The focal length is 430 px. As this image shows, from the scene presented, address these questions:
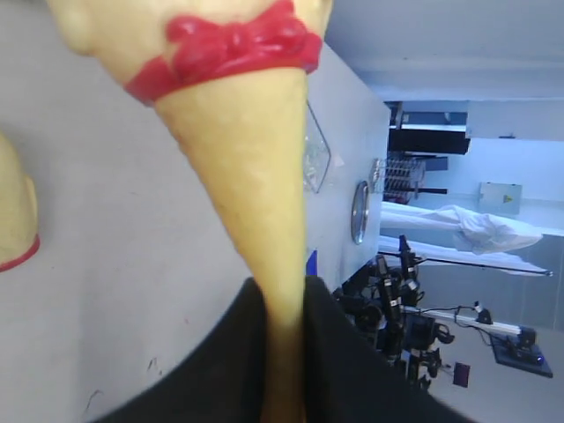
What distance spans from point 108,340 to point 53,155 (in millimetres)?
232

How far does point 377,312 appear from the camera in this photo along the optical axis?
1369mm

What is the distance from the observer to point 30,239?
0.368 meters

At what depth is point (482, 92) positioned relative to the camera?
1805 mm

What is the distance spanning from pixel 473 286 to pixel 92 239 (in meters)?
4.419

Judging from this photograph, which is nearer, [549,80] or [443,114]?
[549,80]

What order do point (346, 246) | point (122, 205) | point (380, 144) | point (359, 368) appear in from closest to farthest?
point (359, 368) → point (122, 205) → point (346, 246) → point (380, 144)

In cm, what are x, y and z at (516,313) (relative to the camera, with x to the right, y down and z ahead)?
(224.5, 115.7, 416.7)

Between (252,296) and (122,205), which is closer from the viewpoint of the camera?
(252,296)

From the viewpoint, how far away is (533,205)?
13.914ft

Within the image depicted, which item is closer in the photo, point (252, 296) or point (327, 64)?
point (252, 296)

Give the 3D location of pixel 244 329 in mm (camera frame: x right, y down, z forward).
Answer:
(-7, 28, 87)

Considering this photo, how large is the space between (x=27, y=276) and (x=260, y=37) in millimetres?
431

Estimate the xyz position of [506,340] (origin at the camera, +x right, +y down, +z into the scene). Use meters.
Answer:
(0.864, 0.571, 1.679)

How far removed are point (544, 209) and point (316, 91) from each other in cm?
395.4

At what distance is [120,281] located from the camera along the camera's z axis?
53.9 cm

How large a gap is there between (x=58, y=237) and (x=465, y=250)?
2.954m

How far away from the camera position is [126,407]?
0.204 feet

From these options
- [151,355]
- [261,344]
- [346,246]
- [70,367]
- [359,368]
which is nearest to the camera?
[359,368]

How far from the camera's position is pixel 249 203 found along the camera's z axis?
3.91 inches

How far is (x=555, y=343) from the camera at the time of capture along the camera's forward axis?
3996 millimetres

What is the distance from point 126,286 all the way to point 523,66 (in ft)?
4.797

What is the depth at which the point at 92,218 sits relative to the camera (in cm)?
49.4
